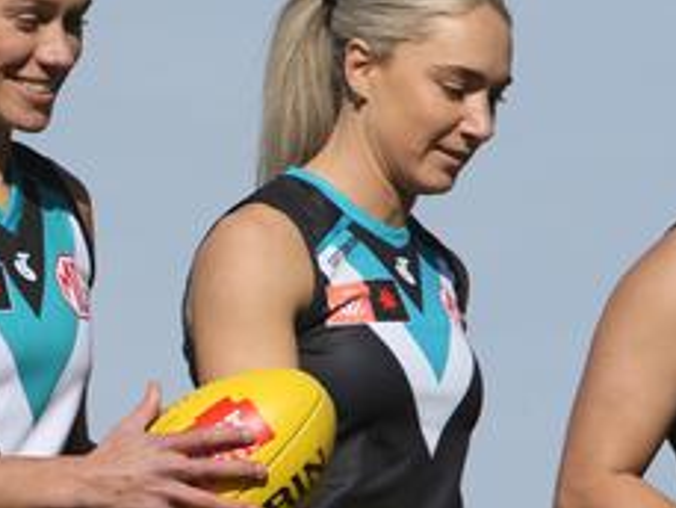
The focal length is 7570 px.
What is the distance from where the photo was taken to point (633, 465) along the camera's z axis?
17290mm

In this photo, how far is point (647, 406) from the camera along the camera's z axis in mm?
17213

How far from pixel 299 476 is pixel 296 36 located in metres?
3.08

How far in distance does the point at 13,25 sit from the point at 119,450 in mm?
1540

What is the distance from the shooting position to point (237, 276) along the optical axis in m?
17.2

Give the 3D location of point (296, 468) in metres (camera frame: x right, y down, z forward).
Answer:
(-0.08, 0.43, 15.35)

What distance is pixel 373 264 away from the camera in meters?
17.5

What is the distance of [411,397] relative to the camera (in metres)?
17.2

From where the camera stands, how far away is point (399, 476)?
56.1 feet

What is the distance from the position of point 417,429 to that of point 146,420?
1740 mm

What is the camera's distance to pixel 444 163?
57.7 feet

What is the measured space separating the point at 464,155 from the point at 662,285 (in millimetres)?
632

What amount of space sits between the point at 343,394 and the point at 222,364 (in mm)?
316

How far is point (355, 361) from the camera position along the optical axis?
56.2 feet

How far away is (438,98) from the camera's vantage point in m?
17.5

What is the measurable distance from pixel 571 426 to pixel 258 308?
912mm

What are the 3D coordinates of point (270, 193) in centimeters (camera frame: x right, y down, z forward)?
(-16, -14, 1763)

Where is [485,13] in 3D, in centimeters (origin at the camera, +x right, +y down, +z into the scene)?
(34, -56, 1762)
